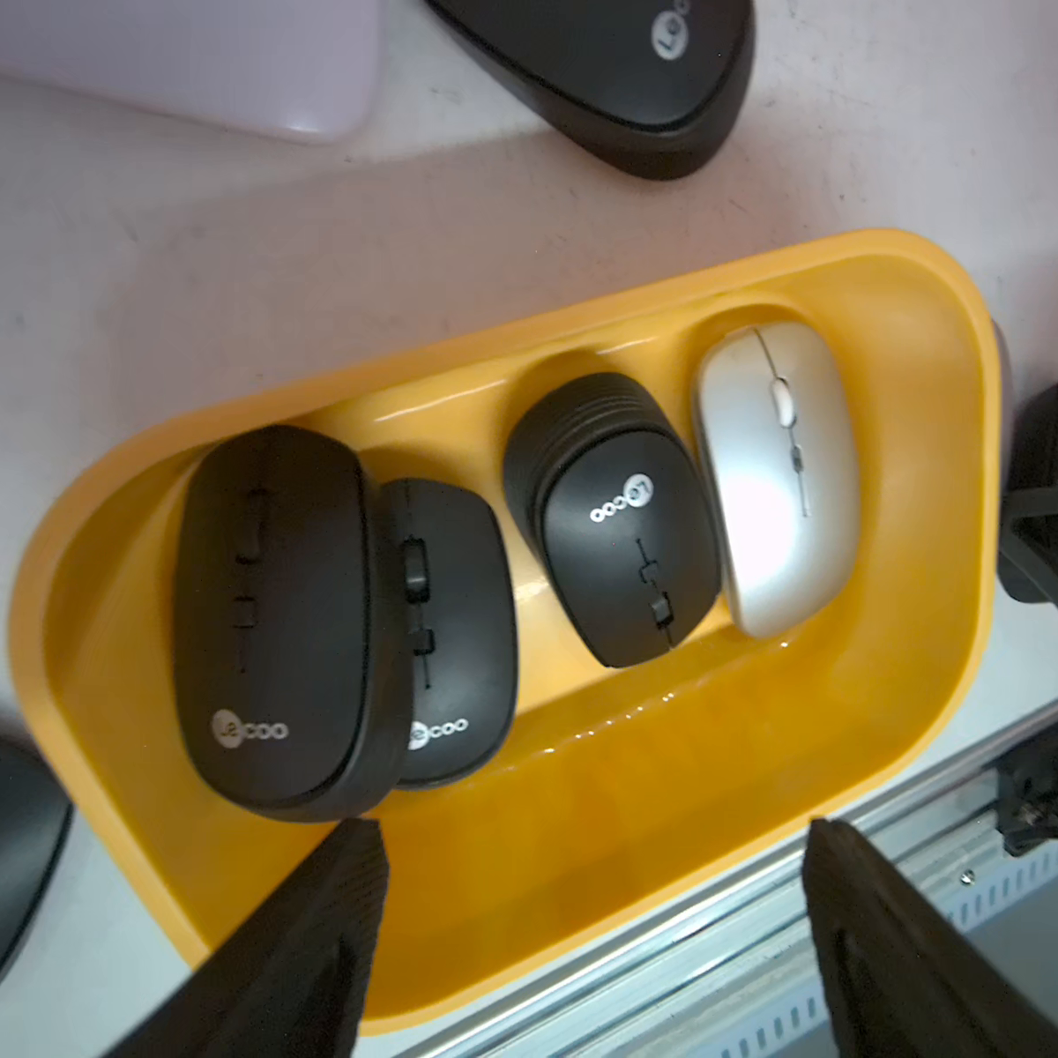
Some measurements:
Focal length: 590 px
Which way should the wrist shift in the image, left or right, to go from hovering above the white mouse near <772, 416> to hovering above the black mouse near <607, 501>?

left

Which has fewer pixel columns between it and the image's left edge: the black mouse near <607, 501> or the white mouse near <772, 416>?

the black mouse

